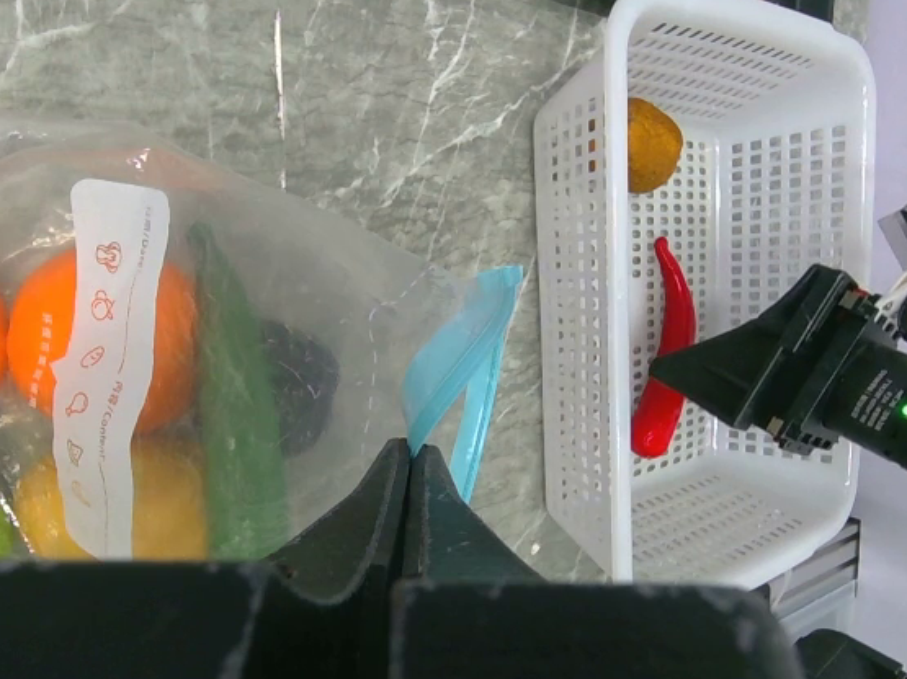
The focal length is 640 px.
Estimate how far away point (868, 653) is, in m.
0.468
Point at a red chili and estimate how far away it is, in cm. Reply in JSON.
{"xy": [657, 417], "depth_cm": 45.4}
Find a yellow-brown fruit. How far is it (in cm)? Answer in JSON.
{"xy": [652, 136], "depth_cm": 39.7}
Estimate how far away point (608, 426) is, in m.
0.330
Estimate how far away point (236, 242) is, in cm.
31.8
